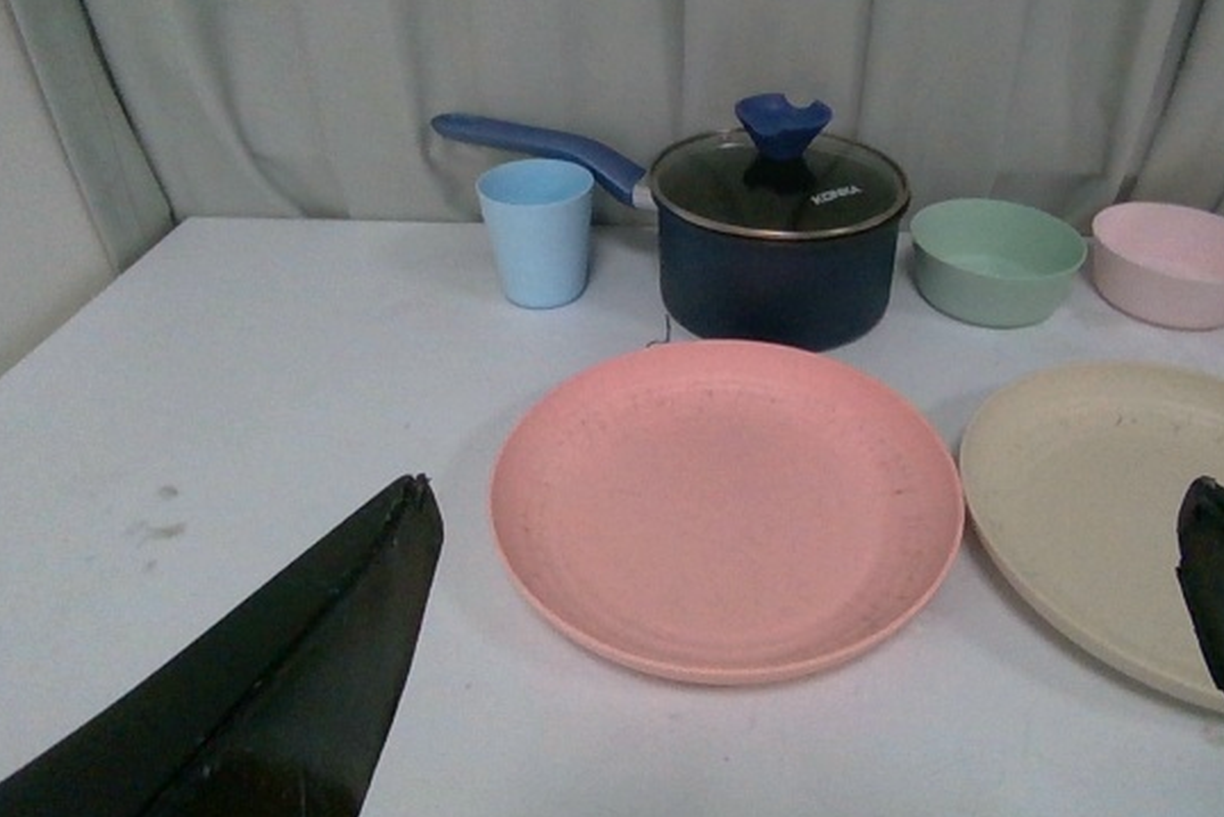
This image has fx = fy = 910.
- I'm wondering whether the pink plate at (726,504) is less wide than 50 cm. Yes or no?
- Yes.
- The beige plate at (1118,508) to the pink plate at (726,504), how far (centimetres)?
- About 19.7 cm.
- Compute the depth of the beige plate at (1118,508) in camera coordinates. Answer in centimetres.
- About 45.5 cm.
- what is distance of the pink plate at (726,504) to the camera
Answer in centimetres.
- About 46.0 cm.
